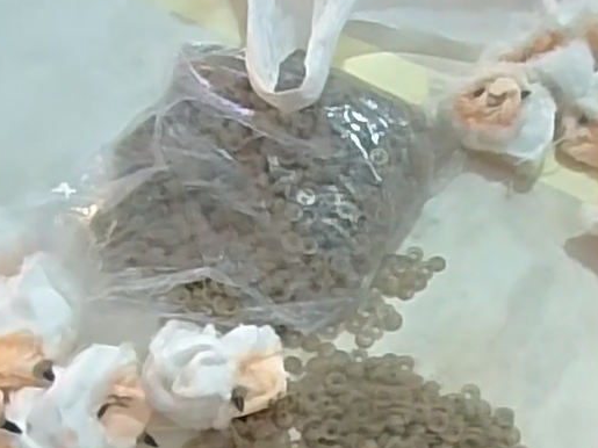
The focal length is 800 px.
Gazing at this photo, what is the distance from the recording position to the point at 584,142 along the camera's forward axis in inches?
16.67

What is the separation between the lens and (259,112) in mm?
406

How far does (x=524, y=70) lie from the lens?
1.397ft

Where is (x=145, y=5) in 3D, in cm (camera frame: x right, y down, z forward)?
(-10.1, -14.3, 53.0)

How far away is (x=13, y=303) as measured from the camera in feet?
1.097

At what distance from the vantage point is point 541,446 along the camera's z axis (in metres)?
0.341

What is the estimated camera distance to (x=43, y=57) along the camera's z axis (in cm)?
51.7

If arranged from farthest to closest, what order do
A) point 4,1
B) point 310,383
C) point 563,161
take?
point 4,1 > point 563,161 > point 310,383

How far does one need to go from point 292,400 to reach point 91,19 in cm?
30.7

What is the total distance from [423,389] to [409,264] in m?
0.073

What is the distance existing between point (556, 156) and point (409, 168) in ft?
0.296

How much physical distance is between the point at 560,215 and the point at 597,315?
0.190 ft

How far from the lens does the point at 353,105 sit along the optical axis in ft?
1.340

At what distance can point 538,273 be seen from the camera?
39.1cm

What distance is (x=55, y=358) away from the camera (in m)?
0.336

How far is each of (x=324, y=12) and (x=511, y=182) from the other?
132 millimetres

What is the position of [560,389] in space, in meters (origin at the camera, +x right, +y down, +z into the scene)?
(0.116, 0.074, 0.355)

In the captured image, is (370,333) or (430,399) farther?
(370,333)

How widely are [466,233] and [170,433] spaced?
0.177 metres

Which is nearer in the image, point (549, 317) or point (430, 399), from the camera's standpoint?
point (430, 399)

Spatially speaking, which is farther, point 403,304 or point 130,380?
point 403,304

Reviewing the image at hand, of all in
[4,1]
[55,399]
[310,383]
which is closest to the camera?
[55,399]

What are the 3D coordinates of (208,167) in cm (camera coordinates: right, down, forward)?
(-4.5, -2.8, 39.8)
